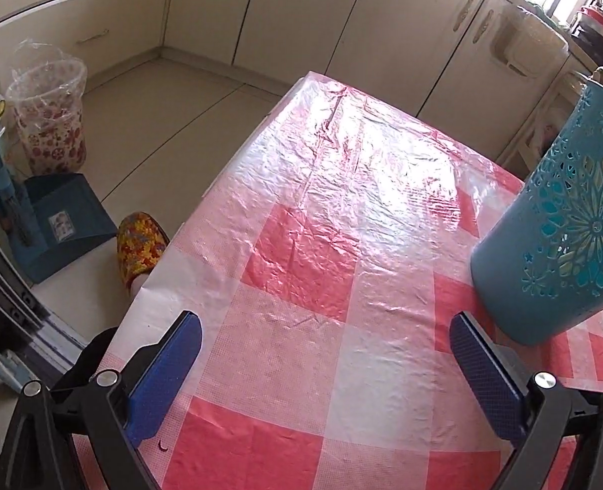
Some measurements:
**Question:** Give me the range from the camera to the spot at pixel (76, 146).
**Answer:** 59.8 centimeters.

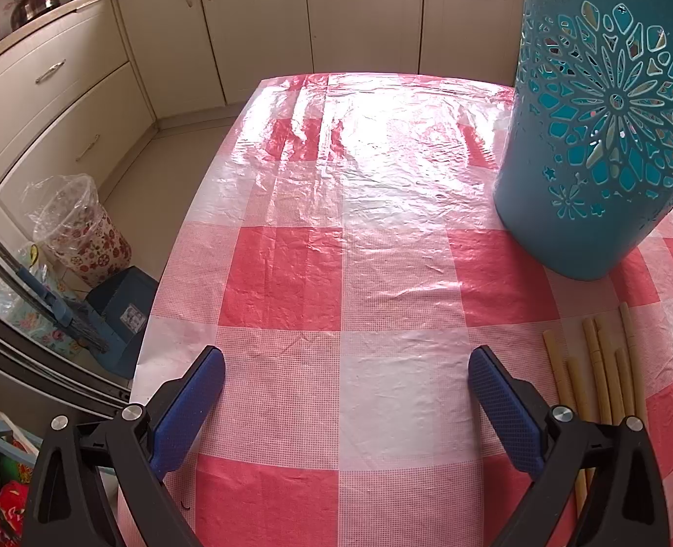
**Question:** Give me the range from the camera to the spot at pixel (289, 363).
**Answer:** 11.7 centimeters.

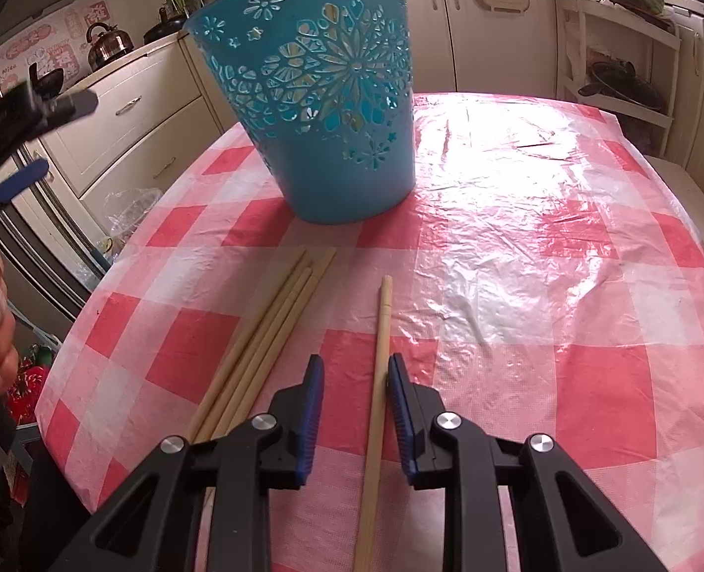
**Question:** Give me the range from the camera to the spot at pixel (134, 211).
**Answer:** 84.8 centimeters.

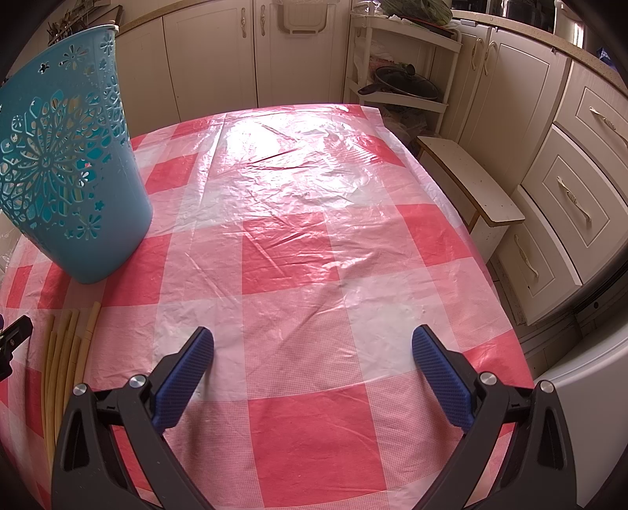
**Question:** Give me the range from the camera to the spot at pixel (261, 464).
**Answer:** 7.8 centimeters.

